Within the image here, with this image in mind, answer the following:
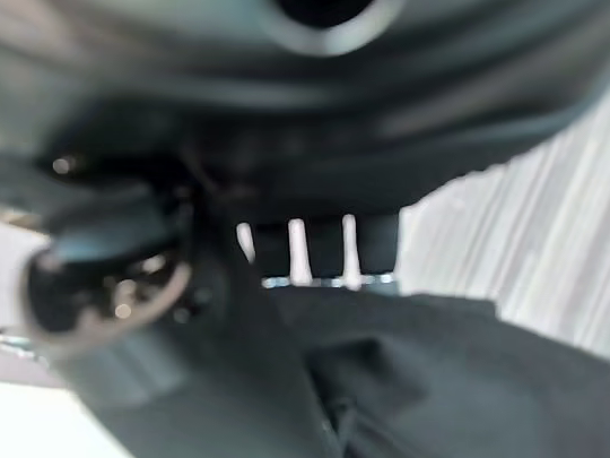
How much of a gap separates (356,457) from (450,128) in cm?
7.9

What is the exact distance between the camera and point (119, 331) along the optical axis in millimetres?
53

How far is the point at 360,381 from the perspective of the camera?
0.294 feet

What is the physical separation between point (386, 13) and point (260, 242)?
0.279ft

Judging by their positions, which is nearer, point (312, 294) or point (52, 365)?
point (52, 365)

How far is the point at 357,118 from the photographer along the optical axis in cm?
6.0

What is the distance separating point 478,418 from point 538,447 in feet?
0.06

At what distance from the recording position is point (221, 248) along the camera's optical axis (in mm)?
67

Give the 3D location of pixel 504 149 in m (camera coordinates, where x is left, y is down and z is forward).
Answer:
(-0.042, -0.017, 0.071)

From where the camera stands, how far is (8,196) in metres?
0.07

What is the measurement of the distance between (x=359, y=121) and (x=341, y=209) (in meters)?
0.04

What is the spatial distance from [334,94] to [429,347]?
0.243ft

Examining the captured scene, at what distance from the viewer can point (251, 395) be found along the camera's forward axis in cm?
6.4

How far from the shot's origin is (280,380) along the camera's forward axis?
68 millimetres

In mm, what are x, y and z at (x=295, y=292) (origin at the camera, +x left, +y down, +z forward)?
(3, 20, 107)

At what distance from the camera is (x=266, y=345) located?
0.07 meters

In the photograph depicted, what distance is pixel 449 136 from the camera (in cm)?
6.5

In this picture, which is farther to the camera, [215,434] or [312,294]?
[312,294]

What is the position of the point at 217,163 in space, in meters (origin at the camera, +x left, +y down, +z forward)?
(0.016, -0.012, 0.066)

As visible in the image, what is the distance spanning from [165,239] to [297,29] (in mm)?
40
